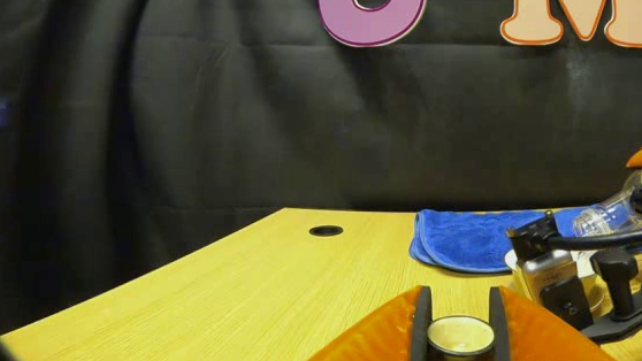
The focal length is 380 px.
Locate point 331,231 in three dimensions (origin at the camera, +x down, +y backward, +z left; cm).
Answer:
(9.1, -58.1, -1.4)

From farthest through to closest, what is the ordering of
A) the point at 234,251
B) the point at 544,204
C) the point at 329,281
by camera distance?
1. the point at 544,204
2. the point at 234,251
3. the point at 329,281

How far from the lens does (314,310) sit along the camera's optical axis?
1.055 feet

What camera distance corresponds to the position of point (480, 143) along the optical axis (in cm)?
58.3

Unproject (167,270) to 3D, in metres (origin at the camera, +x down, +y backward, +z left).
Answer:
(0.126, -0.415, 0.197)

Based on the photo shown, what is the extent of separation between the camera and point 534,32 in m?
0.49

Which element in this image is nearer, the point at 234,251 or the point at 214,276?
the point at 214,276

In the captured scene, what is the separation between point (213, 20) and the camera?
0.67 metres

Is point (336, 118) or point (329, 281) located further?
point (336, 118)

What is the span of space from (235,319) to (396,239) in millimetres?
290

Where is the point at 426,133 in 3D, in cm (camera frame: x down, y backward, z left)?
(-9.1, -61.3, -18.1)

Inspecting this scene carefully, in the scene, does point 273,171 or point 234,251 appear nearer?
point 234,251

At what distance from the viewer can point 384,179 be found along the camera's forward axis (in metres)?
0.67

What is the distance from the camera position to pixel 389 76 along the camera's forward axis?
0.61 meters

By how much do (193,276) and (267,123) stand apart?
1.284 ft

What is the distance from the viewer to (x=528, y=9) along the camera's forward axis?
484 millimetres

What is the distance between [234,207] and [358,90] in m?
0.36

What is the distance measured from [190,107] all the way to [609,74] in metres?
0.79

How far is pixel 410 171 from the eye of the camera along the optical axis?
25.36 inches

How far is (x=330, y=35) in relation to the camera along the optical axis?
24.75 inches

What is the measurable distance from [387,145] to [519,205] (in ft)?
0.90

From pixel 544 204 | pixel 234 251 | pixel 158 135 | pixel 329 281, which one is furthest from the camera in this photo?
pixel 158 135

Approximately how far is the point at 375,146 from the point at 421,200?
0.461ft
